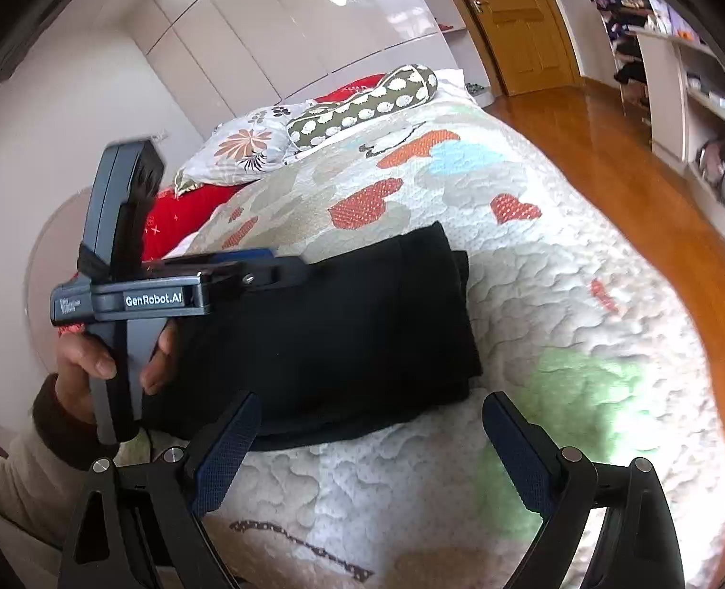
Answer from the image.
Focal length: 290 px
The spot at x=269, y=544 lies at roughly 11.7 cm from the camera.
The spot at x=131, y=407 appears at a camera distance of 15.2 cm.
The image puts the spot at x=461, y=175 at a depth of 27.1 cm.
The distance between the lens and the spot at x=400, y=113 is 57.6 cm.
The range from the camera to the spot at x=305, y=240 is 33.2 cm.
